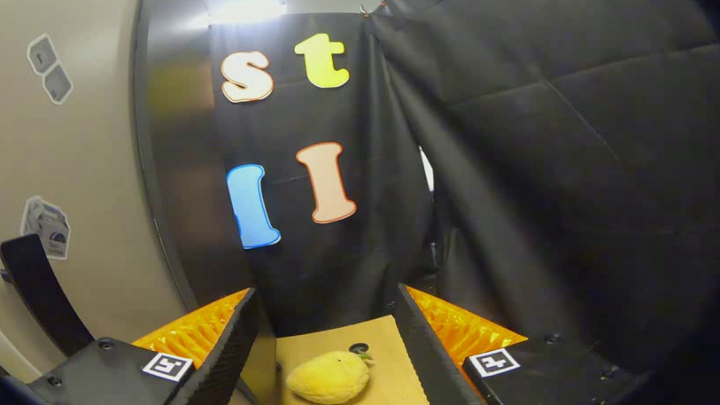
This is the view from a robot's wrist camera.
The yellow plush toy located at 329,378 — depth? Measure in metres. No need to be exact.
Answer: 0.49 metres
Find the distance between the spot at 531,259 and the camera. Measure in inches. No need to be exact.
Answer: 25 inches
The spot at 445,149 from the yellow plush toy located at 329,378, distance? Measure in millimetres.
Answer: 802 millimetres
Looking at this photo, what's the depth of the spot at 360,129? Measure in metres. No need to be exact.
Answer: 1.06 metres
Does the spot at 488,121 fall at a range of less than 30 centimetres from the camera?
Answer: No
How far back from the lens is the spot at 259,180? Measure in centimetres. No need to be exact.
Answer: 86 centimetres
